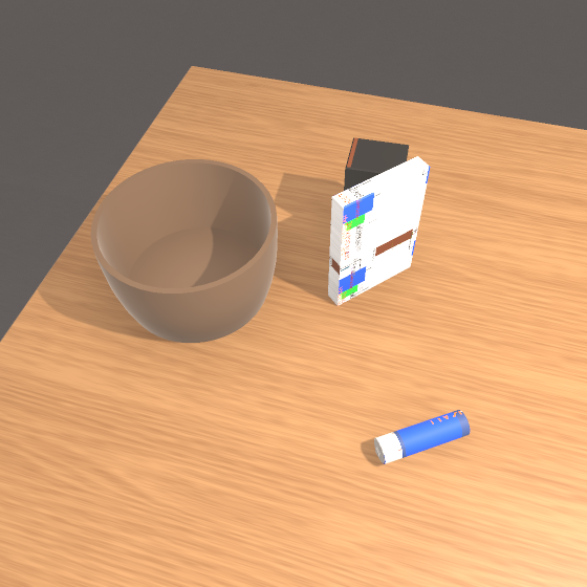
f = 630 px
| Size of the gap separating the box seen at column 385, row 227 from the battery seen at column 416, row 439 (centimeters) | 9.4 |
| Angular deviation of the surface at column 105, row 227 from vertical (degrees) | 1 |
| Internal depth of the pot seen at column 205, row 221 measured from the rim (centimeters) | 5.3 |
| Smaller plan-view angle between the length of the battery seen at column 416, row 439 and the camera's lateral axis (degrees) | 19 |
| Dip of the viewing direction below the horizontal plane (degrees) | 52 |
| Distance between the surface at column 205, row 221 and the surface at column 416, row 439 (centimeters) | 20.5 |
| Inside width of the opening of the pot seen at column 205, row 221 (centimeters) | 10.1 |
